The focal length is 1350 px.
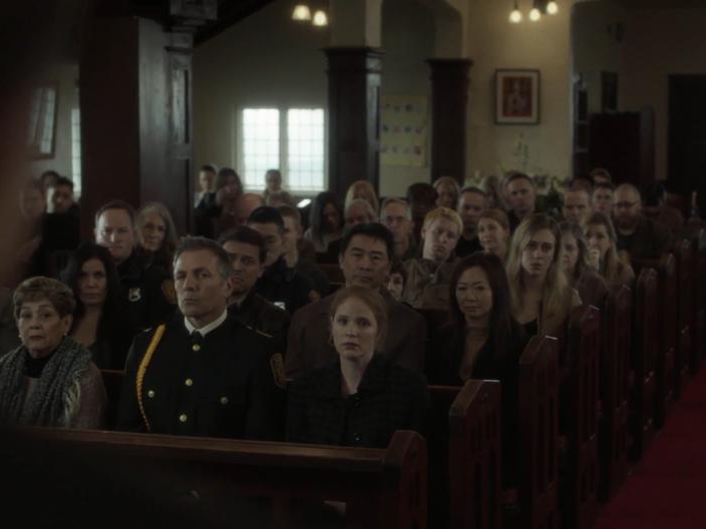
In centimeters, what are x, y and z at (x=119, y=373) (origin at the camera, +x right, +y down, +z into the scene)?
(-75, 35, 435)

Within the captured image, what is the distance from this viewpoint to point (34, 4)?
252 mm

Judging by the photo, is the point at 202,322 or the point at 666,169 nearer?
the point at 202,322

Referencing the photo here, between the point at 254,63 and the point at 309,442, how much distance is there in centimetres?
1545

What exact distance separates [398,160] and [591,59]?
10.3 ft

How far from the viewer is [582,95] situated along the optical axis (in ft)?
56.3

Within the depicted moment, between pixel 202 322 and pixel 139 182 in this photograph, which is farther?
pixel 139 182

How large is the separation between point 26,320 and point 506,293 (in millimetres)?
1784

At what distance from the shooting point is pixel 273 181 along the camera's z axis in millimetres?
13245

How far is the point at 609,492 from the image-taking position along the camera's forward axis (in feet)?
19.4

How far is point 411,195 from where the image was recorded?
33.6 ft

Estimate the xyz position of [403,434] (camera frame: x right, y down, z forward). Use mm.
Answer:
(107, 360, 2868)

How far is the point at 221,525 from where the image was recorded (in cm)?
25

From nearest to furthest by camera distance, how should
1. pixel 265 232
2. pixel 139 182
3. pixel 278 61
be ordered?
pixel 265 232 < pixel 139 182 < pixel 278 61

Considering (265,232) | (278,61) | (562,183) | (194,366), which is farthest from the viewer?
(278,61)

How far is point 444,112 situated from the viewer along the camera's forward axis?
15969mm

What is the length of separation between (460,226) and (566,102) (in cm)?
924

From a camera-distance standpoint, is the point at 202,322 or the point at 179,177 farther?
the point at 179,177

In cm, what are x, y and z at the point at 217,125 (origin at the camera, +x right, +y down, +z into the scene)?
(-191, -195, 1897)

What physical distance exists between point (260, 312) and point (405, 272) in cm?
155

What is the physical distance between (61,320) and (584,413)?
2276mm

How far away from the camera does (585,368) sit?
5.44 metres

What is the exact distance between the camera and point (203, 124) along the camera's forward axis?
19.0 metres
